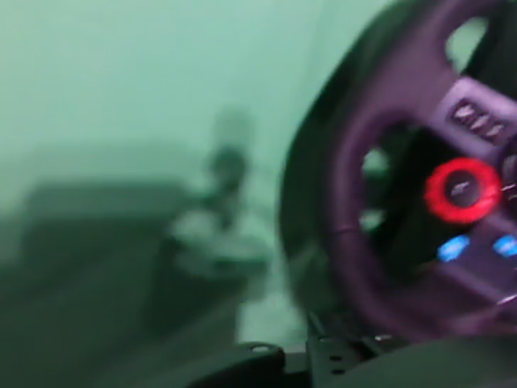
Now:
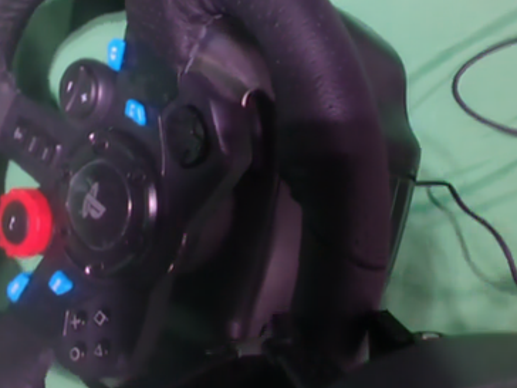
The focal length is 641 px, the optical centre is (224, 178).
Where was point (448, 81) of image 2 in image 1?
out of view
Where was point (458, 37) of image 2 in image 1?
out of view
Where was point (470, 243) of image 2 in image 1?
out of view
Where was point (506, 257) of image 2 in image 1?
out of view
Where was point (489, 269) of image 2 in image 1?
out of view
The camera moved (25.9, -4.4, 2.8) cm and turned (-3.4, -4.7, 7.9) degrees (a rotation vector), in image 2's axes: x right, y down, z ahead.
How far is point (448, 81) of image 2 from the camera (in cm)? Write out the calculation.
In image 1: out of view, so can't triangulate
Depth ≈ 48.8 cm
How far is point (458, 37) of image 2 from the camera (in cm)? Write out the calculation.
In image 1: out of view, so can't triangulate
Depth ≈ 48.3 cm
